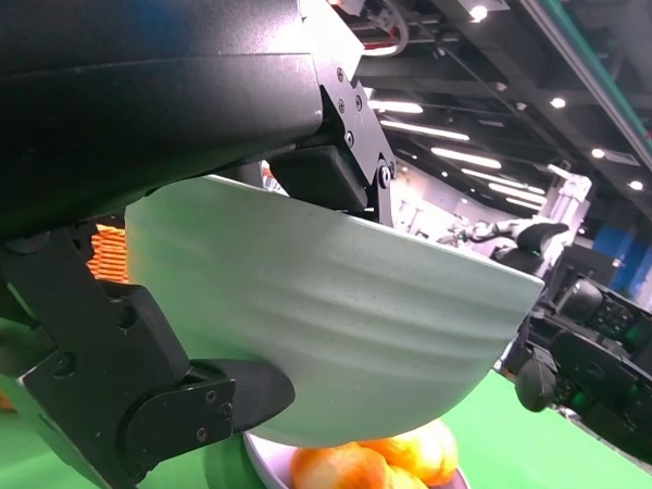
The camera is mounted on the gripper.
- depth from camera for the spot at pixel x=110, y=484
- Roughly 10.5 centimetres.
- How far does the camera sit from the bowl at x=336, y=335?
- Estimated at 15.6 centimetres.
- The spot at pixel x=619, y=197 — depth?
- 608.4 centimetres from the camera.
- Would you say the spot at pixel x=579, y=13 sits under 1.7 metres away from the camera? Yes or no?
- no
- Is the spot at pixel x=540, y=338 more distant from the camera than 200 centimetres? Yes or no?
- yes
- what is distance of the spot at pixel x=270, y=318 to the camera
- Its depth is about 15.4 centimetres.
